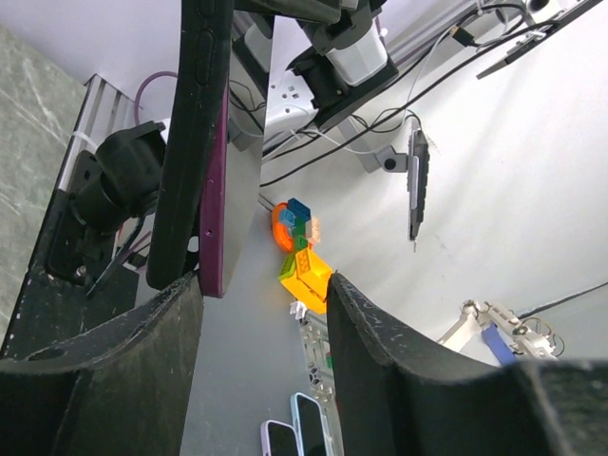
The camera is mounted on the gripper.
Operator: Out of the purple strip at pixel [213, 209] and the point at [401, 245], which is closer in? (Use "skip" if it's out of view.)
Robot: The purple strip at pixel [213, 209].
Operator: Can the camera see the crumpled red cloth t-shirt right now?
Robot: No.
